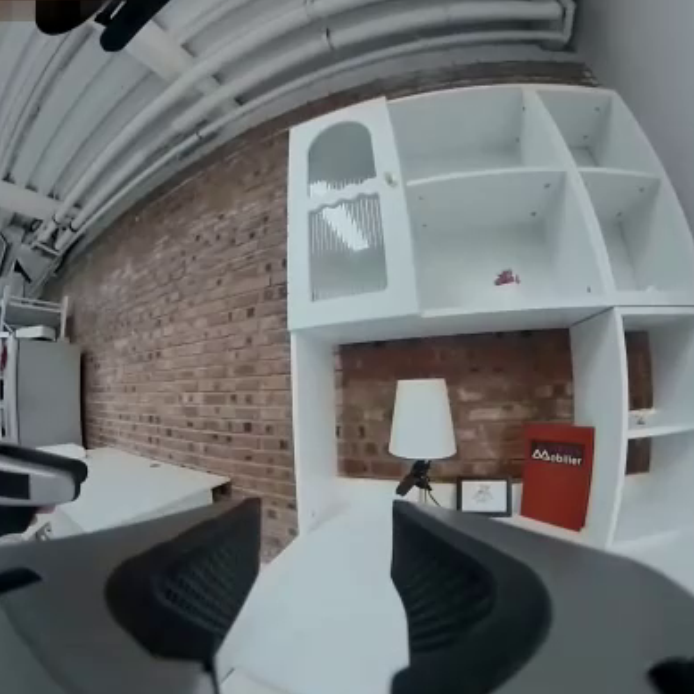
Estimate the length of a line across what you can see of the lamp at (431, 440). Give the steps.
Real size ≈ 14.1 cm
Endpoints: (391, 440), (454, 440)
Size in the image = 454 − 391 = 63 px
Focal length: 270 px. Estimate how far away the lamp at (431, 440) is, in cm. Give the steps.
Depth = focal length × real size / size in the image = 270 × 14.1 / 63 = 60.4 cm
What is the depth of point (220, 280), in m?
1.18
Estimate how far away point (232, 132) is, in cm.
125.0
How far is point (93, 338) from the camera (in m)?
1.76
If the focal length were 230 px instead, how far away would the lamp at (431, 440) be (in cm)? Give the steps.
Depth = focal length × real size / size in the image = 230 × 14.1 / 63 = 51.5 cm
